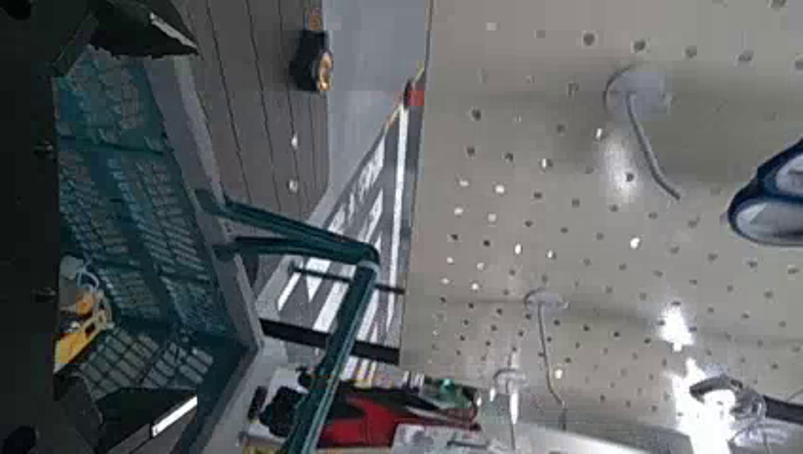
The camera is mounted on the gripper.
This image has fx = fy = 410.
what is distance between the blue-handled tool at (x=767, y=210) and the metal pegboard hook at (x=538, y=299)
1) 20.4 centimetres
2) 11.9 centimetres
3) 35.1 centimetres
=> 1
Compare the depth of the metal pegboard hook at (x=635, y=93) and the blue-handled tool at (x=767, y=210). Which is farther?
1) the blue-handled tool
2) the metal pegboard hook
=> 2
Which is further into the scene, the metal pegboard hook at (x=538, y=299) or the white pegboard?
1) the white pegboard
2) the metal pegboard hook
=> 2
